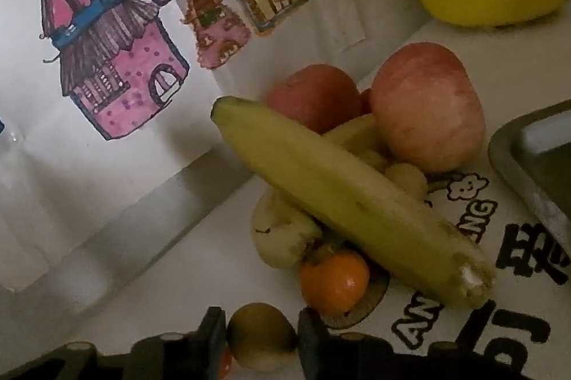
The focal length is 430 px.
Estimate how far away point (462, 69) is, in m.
0.180
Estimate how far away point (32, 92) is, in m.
0.213
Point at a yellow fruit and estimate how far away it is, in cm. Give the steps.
Pixel: (324, 180)
Endpoints: (331, 227), (373, 169)
Size in the image = √((373 − 331)² + (227 − 169)²) = 72 px
True size ≈ 2.9 cm
Depth = focal length × true size ÷ size in the image = 430 × 2.9 ÷ 72 = 17.3 cm
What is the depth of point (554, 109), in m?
0.197
